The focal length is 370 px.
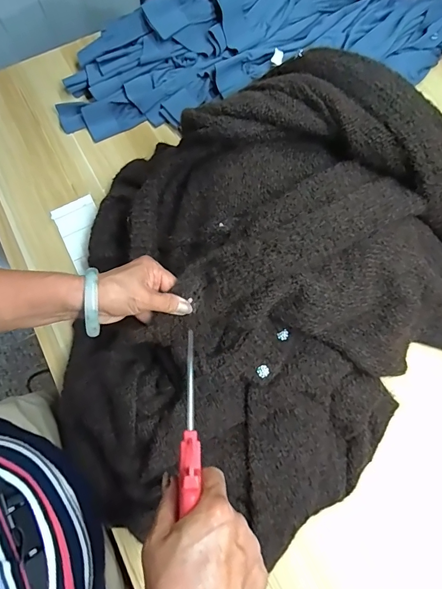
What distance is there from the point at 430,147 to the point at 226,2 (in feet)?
1.702

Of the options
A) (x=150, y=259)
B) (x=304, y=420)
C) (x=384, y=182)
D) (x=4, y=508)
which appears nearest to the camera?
(x=4, y=508)

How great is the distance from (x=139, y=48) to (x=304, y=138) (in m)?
0.457

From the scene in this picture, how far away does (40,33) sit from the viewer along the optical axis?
1.204 meters

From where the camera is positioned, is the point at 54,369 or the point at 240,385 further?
the point at 54,369

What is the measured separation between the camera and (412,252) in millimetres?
470

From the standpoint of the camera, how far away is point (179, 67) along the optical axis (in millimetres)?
676

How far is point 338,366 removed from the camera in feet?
1.611

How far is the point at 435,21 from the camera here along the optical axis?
687 millimetres

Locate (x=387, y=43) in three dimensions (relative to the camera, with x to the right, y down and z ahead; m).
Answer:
(0.310, -0.469, 0.650)

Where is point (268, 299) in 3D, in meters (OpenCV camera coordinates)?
(0.054, 0.003, 0.429)

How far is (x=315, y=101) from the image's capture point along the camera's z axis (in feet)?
1.360

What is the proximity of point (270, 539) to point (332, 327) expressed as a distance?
260 mm

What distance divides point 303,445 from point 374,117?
1.329 feet

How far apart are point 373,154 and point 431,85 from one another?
0.492 meters

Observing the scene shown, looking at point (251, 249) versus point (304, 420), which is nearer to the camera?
point (251, 249)

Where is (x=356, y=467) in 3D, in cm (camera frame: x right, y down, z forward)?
(17.4, 21.9, 51.5)

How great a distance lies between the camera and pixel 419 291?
48.0 cm

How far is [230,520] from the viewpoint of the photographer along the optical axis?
0.287 metres

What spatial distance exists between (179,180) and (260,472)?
39.3 cm

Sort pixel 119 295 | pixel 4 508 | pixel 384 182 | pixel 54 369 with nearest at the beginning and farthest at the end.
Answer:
pixel 4 508 < pixel 119 295 < pixel 384 182 < pixel 54 369

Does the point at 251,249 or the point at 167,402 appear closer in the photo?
the point at 251,249

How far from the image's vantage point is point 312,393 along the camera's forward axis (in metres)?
0.487
